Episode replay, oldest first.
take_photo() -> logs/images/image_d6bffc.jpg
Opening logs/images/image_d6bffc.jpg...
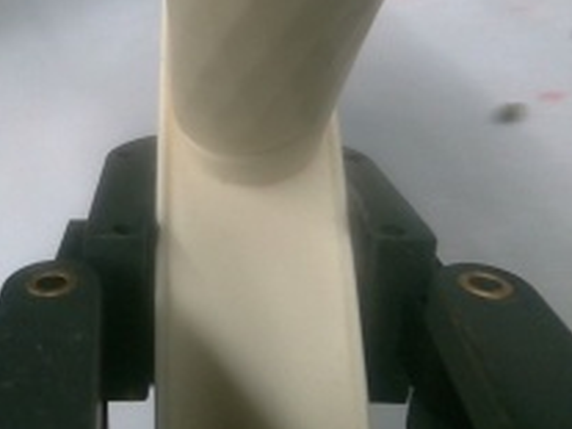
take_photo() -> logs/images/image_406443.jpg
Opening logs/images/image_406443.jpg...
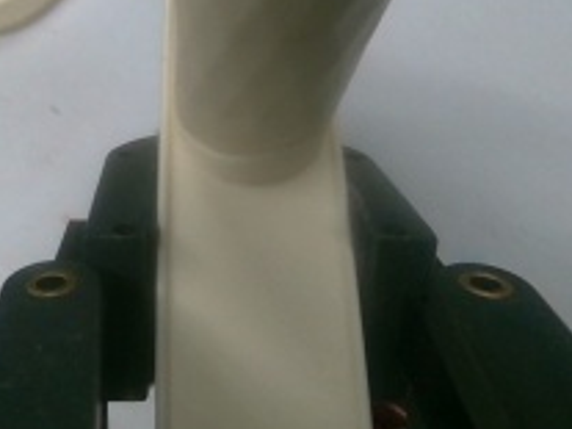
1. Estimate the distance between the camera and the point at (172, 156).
About 92 millimeters
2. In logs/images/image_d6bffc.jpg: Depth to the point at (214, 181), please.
About 91 millimeters
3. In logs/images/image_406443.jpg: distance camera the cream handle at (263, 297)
About 83 millimeters
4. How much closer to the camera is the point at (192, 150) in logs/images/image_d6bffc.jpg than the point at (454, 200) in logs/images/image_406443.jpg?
101 millimeters
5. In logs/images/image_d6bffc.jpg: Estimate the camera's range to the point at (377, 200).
About 91 millimeters
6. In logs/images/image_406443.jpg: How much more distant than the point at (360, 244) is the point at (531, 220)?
About 98 millimeters
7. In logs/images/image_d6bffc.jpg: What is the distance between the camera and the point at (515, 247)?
About 161 millimeters
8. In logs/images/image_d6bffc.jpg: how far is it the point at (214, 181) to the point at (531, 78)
About 126 millimeters
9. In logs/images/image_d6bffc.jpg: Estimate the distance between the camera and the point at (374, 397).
About 88 millimeters
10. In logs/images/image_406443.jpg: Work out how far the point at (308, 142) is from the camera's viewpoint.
About 93 millimeters
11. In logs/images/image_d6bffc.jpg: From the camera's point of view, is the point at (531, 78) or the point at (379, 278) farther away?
The point at (531, 78)
